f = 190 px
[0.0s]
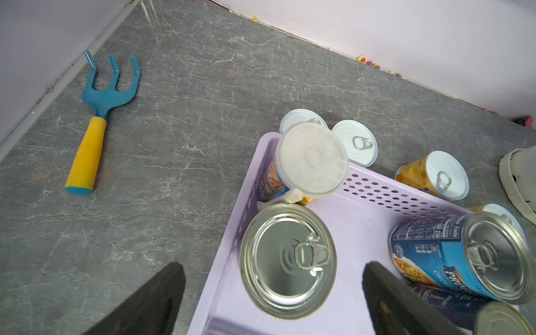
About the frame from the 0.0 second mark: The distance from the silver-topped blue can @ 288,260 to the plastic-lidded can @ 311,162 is 7.7 cm.
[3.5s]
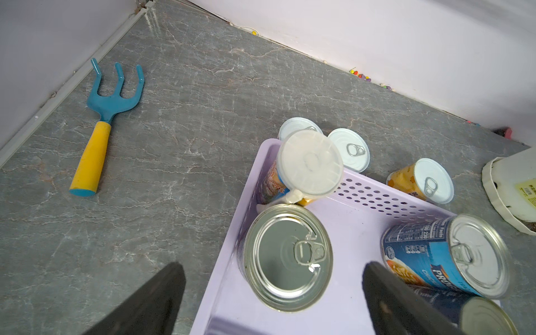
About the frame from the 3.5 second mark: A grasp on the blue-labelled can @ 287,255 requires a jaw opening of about 7.8 cm.
